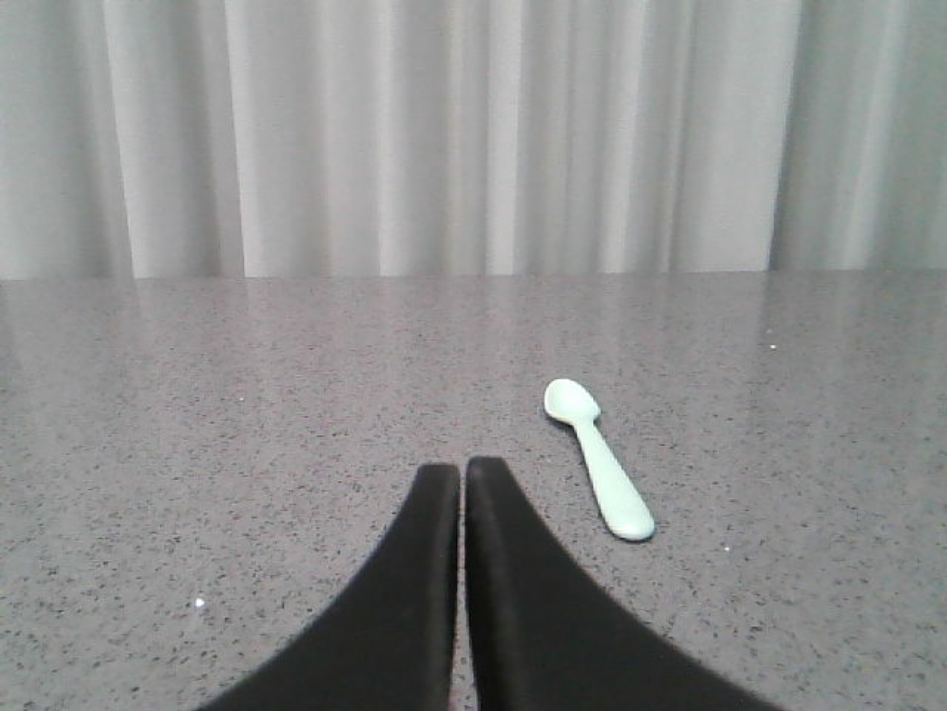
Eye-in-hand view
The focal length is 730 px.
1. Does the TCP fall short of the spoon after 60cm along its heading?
no
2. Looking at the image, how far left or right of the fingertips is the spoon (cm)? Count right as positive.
7.2
